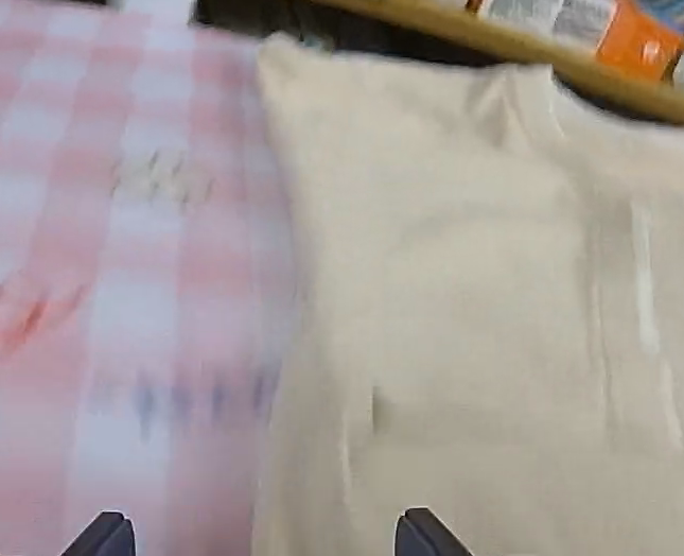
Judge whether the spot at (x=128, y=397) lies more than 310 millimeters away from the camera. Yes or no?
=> No
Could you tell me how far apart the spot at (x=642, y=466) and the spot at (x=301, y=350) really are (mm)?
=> 129
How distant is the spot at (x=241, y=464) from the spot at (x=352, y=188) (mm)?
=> 158
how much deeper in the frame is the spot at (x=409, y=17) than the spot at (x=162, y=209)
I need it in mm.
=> 179
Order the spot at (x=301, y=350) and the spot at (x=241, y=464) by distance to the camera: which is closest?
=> spot at (x=241, y=464)
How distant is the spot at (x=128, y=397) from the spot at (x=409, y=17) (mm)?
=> 330
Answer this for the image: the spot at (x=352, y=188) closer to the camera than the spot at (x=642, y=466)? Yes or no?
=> No
